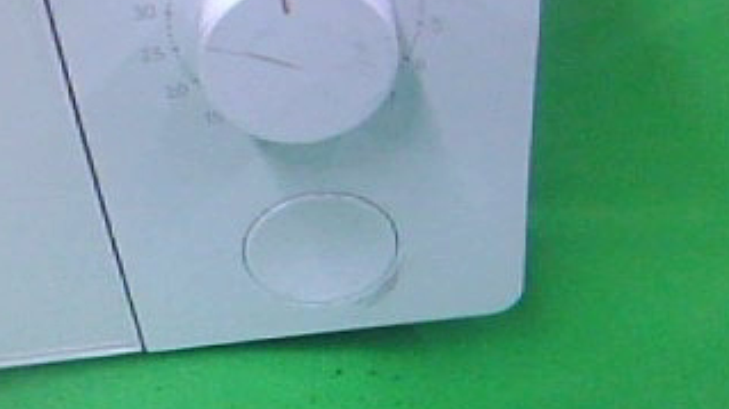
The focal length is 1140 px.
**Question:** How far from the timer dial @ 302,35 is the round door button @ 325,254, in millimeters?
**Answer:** 69 mm

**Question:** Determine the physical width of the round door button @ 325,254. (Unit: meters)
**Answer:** 0.035 m

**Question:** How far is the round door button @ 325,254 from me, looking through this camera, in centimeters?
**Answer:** 25.5 cm

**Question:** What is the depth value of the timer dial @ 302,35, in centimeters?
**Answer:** 19.9 cm

